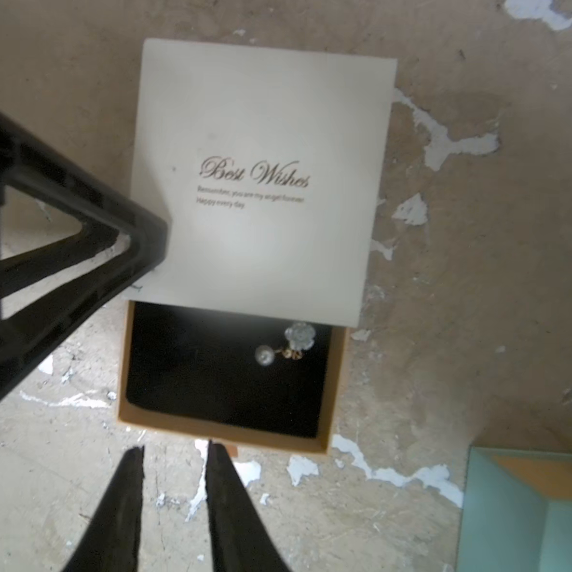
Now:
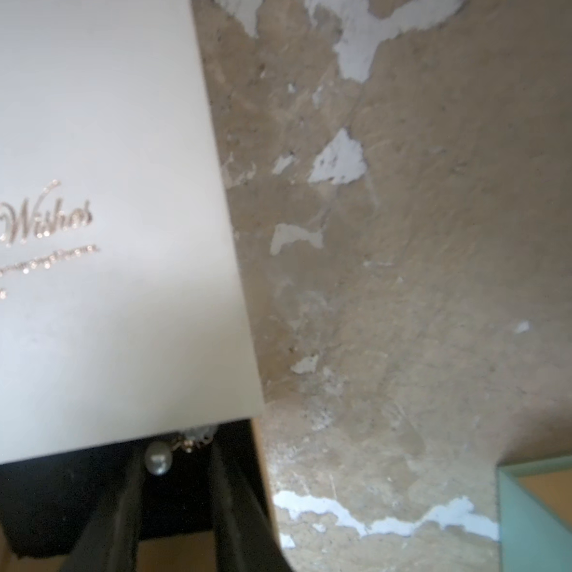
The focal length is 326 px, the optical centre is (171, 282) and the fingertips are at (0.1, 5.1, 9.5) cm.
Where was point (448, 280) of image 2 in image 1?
[461, 304]
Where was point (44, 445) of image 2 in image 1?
[221, 303]
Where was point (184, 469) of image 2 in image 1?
[277, 370]
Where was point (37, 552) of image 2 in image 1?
[140, 404]
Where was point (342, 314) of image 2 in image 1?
[392, 307]
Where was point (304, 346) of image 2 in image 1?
[363, 321]
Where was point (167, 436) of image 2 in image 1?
[278, 338]
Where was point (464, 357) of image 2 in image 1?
[462, 359]
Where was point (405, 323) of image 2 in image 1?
[430, 324]
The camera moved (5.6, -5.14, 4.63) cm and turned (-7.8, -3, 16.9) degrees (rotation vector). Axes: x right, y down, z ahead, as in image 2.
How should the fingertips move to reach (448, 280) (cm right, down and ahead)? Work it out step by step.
Same point in image 1: (461, 304)
Lens distortion: small
Corrected for the turn = (461, 304) rotated by (7.8, 3, -16.9) degrees = (485, 166)
Parallax in y = 166 - 280 = -114 px
Pixels from centre = 166 - 282 = -116 px
Depth = (focal length * move down - pixels from centre * move ahead) / parallax = (326 * (-5.14) - (-116) * 4.63) / (-114) = (-1675.64 - (-537.08)) / (-114) = -1138.56 / (-114) = 10.0 cm
Right of the camera = (x - centre x) * depth / focal length = (448 - 171) * 10.0 / 326 = 8.5 cm
Down from the camera = (y - centre y) * depth / focal length = (280 - 282) * 10.0 / 326 = -0.1 cm
Offset = (right, down, depth) - fingertips = (8.5, -0.1, 10.0) - (0.1, 5.1, 9.5) = (8.4, -5.2, 0.5) cm
Between the fingers? no
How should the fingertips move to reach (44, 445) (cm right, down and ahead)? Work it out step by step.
Same point in image 1: (221, 303)
Lens distortion: small
Corrected for the turn = (221, 303) rotated by (7.8, 3, -16.9) degrees = (236, 241)
Parallax in y = 241 - 445 = -204 px
Pixels from centre = 241 - 282 = -41 px
Depth = (focal length * move down - pixels from centre * move ahead) / parallax = (326 * (-5.14) - (-41) * 4.63) / (-204) = (-1675.64 - (-189.83)) / (-204) = -1485.81 / (-204) = 7.3 cm
Right of the camera: about -2.9 cm
Down from the camera: about 3.4 cm
Offset = (right, down, depth) - fingertips = (-2.9, 3.4, 7.3) - (0.1, 5.1, 9.5) = (-3.0, -1.7, -2.2) cm
Between the fingers? no
